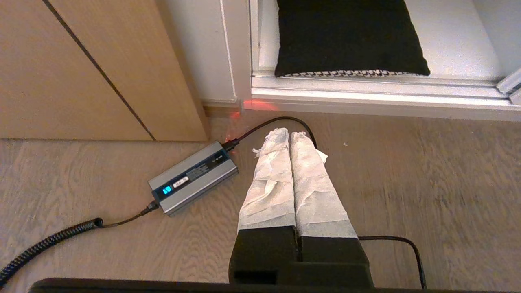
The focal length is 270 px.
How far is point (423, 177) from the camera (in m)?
0.76
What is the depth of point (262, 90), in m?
0.81
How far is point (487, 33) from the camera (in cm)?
90.6
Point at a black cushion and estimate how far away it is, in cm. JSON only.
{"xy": [344, 35], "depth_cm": 78.5}
